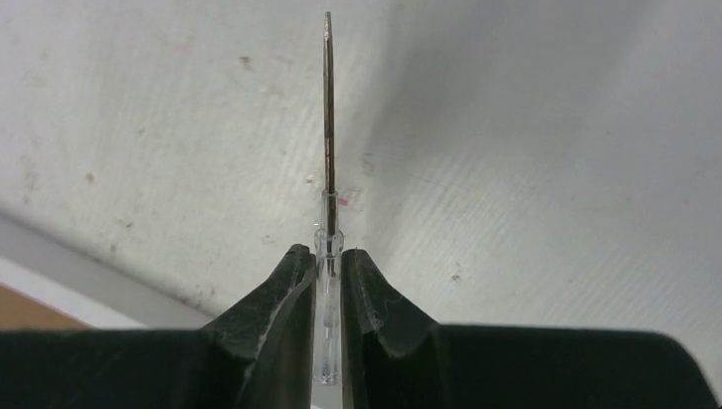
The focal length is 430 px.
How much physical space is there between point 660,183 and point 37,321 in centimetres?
32.1

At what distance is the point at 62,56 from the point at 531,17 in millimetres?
204

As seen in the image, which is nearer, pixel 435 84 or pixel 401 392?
pixel 401 392

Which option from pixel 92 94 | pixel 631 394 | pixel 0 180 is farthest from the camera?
pixel 0 180

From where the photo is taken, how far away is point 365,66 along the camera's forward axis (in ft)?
0.58

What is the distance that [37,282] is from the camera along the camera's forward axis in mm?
212

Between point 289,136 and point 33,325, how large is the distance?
0.612 ft

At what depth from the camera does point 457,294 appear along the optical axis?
8.52 inches

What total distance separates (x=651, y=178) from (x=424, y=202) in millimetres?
94

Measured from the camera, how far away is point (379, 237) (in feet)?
0.69

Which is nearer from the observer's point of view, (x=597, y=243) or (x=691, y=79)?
(x=691, y=79)

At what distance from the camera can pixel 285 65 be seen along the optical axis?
18.1 centimetres

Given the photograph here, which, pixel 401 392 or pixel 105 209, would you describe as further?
pixel 105 209

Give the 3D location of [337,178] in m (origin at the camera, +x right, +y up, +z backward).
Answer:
(-0.011, 0.012, -0.199)

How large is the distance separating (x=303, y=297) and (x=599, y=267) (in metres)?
0.16

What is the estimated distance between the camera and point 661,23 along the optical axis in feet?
0.53

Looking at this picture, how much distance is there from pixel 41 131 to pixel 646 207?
0.28 meters

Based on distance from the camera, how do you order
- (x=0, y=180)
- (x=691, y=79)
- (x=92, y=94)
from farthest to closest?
(x=0, y=180) > (x=92, y=94) > (x=691, y=79)

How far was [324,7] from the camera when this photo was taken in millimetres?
171

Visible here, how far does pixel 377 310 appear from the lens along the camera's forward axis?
0.09 metres

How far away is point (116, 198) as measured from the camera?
0.22 metres

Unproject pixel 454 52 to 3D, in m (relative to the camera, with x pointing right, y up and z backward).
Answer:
(0.037, 0.060, -0.173)

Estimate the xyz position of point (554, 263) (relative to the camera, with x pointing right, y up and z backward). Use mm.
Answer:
(89, -27, -205)
